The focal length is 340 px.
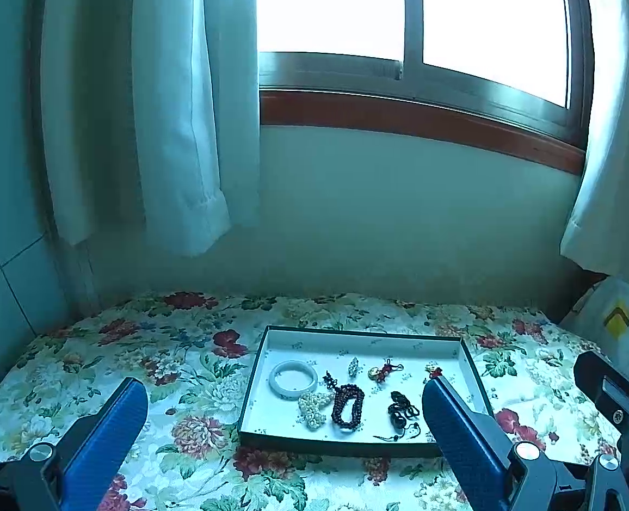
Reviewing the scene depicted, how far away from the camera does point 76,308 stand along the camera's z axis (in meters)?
0.724

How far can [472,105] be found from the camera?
697mm

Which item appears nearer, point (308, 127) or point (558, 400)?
point (558, 400)

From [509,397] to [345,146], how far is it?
0.545 meters

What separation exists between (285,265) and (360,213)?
0.657 ft

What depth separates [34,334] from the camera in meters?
0.542

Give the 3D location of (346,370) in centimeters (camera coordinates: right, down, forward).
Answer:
(5.1, 17.4, 48.7)

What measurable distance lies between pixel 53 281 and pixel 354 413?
0.736 m

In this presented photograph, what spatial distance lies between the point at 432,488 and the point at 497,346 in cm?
36.2

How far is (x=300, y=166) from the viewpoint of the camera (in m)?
0.661

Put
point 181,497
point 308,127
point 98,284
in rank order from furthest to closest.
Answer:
point 98,284, point 308,127, point 181,497

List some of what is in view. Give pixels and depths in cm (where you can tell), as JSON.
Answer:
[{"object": "dark red bead bracelet", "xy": [347, 406]}, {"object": "pale ring bracelet", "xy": [293, 379]}, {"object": "black bead string", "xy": [401, 410]}, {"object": "flat tray", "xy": [330, 447], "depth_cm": 33.7}]

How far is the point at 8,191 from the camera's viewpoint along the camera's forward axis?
0.460 metres

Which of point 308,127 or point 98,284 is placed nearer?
point 308,127

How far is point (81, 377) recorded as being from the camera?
1.352ft

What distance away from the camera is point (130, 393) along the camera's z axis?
0.091 m

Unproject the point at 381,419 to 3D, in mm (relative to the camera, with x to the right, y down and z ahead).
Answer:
(93, 216, 404)

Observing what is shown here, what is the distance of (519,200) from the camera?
2.281ft
